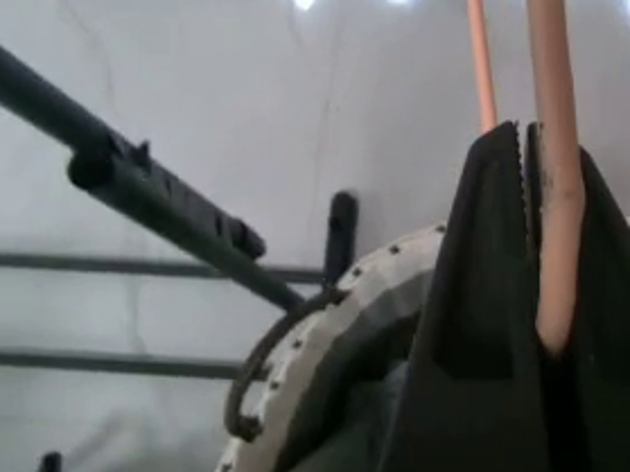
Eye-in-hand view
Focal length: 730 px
Prompt: how far away is the surface at x=292, y=93 from the surface at x=590, y=53
Response: 49.1 centimetres.

Prompt: The surface at x=590, y=53: less than 200 centimetres from camera? (yes/no)
Response: Yes.

Prompt: Check whether the distance from the camera to the surface at x=301, y=378 exceeds 53 centimetres. (yes/no)
Response: Yes.

Prompt: In the actual world, the surface at x=301, y=378 is how far from the surface at x=170, y=400?
Response: 49.3 centimetres.

Prompt: Give me the range from the camera to the surface at x=28, y=414.
Response: 117.0 centimetres.

Prompt: How far is the surface at x=222, y=204 located from the surface at x=123, y=301?
Response: 20.2 centimetres.

Prompt: Checking: how far is the surface at x=292, y=93 from my camera right now?
Response: 120.2 centimetres.

